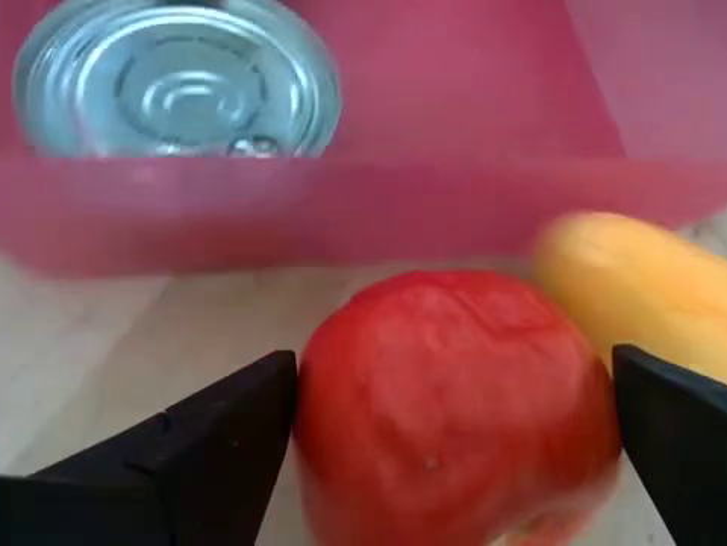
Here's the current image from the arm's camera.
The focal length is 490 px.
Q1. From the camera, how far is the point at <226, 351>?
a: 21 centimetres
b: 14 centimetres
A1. b

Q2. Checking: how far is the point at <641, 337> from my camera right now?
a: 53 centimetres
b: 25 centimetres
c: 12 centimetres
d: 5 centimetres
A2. c

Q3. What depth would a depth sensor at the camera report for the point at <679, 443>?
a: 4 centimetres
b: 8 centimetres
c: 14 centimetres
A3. b

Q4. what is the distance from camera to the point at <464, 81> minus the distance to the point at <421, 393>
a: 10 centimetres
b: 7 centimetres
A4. a

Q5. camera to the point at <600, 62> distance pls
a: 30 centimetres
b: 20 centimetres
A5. b

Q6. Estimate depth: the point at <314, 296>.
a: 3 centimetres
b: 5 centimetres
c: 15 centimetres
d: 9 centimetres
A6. c

